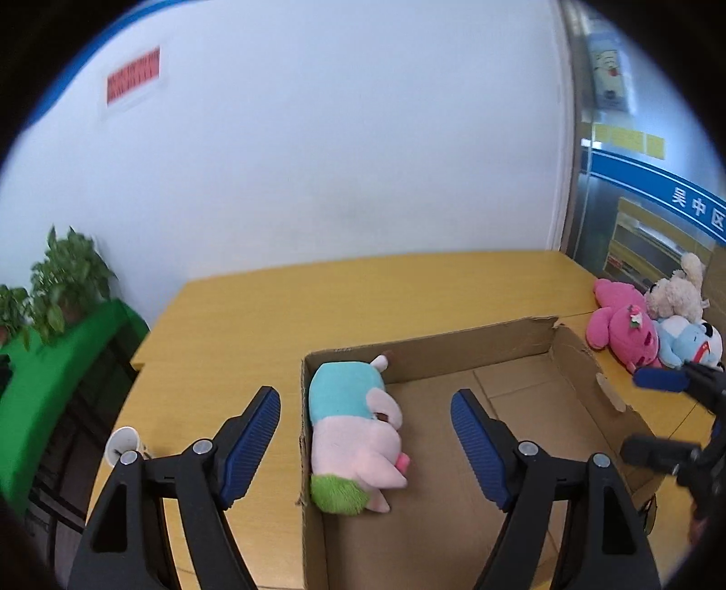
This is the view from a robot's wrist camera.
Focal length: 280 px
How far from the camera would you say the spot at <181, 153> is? About 56.4 centimeters.
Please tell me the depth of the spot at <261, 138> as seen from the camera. About 59.6 centimeters.
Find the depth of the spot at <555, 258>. Its depth is about 82.5 centimeters.
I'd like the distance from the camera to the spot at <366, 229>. The spot at <366, 229> sits about 79.5 centimeters away.
